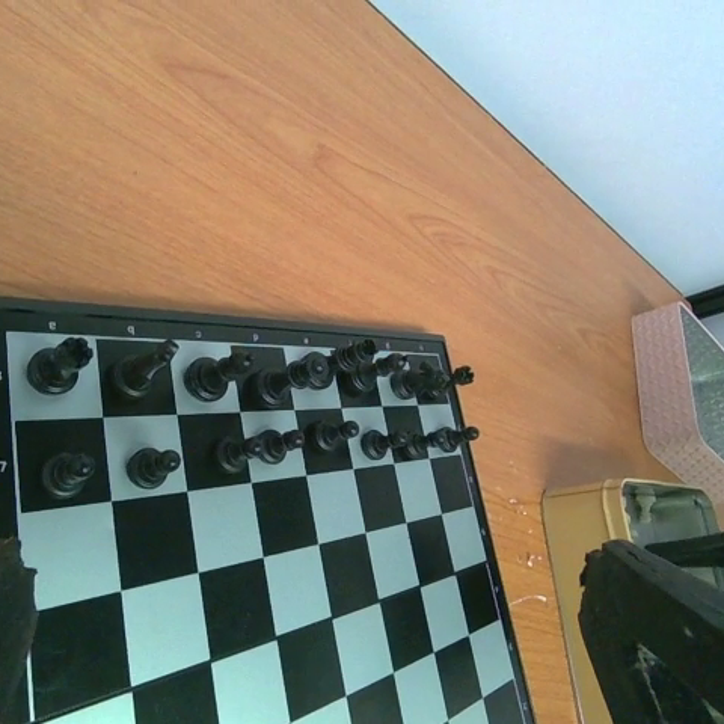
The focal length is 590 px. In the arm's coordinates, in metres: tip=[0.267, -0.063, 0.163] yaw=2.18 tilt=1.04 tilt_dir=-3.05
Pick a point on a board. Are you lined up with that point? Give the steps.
Board: pixel (315, 587)
Spot straight below the gripper: (42, 600)
Gap right in the image ≈ 0.117 m
Gap up in the image ≈ 0.007 m
Image right, in the arm's axes = (cos(yaw), sin(yaw)) = (cos(2.18), sin(2.18)) = (-0.572, 0.820)
Image up, in the arm's axes = (-sin(yaw), cos(yaw)) = (-0.820, -0.572)
Move = gap right × image right + gap up × image up = 0.117 × (-0.572, 0.820) + 0.007 × (-0.820, -0.572) = (-0.073, 0.092) m
Goal = tip + move = (0.267, -0.063) + (-0.073, 0.092) = (0.194, 0.029) m
Distance to move = √((-0.073)² + 0.092²) = 0.117 m
Lined up (within 0.02 m)? 0.117 ≥ 0.02, so no
